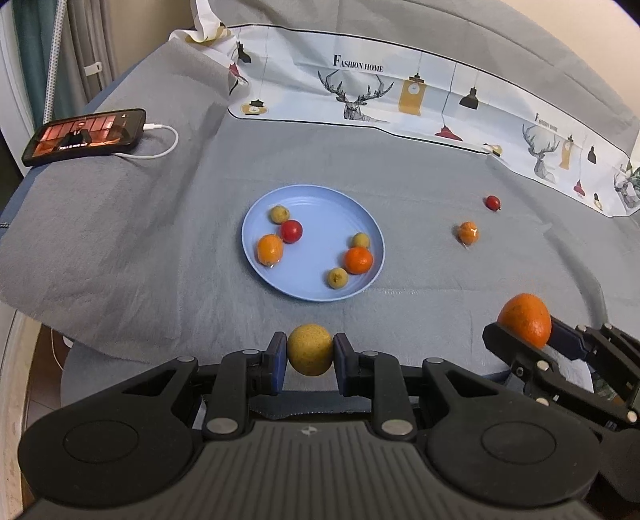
From the camera's viewpoint, the farther of the point at 355,229 and the point at 522,238 is the point at 522,238.
Measured from the camera, the closer of the point at 116,67 and the point at 284,203 is the point at 284,203.
The camera sees the point at 230,183 at a depth of 0.460 metres.
From the lens, the point at 150,66 is about 0.323 metres away.
The point at 131,191 lies at roughly 0.267 metres from the camera.
